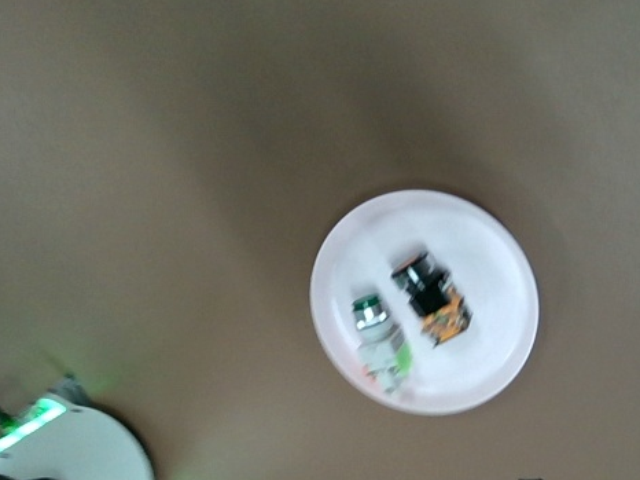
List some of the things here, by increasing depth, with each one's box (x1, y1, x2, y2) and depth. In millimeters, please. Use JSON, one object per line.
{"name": "clear bottle", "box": [391, 252, 471, 347], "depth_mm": 401}
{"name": "white plate", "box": [310, 190, 540, 415], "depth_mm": 401}
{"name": "clear bottle", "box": [353, 293, 412, 393], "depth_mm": 416}

